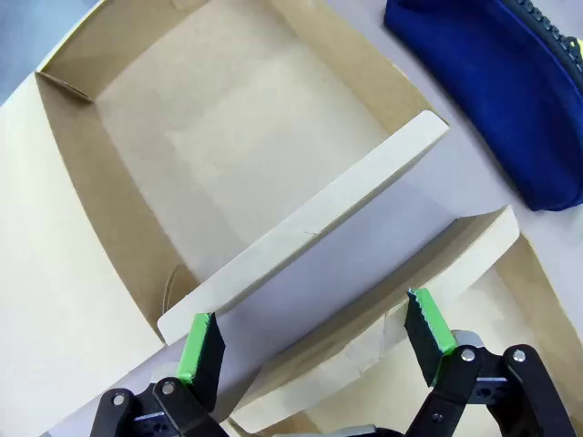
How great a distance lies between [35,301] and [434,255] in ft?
0.85

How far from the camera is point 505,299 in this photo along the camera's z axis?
0.22 meters

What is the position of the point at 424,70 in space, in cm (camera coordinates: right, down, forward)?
(11.2, -12.8, 24.1)

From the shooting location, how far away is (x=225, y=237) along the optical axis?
251 millimetres

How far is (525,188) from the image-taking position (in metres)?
0.21

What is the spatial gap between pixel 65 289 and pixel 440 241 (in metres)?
0.25

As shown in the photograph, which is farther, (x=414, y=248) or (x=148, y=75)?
(x=148, y=75)

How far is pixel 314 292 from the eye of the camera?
242 mm

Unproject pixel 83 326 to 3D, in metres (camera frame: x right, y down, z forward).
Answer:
(-0.125, 0.062, 0.164)

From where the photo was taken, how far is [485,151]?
0.759 feet

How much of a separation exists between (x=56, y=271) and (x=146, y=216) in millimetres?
91

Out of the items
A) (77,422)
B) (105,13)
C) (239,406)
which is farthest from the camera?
(77,422)

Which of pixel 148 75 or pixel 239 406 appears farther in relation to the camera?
pixel 148 75

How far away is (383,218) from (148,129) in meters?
0.21

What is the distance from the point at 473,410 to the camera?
216mm

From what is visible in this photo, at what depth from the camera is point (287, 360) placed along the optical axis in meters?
0.20

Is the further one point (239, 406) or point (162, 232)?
point (162, 232)

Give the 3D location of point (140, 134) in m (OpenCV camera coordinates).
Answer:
(-0.134, -0.079, 0.266)

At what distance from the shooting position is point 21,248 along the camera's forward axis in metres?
0.17

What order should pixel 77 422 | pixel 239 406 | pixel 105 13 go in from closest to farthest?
pixel 239 406
pixel 105 13
pixel 77 422

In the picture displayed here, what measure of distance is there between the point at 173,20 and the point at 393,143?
250 mm

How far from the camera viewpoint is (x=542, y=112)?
6.78 inches

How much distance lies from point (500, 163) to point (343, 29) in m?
0.16
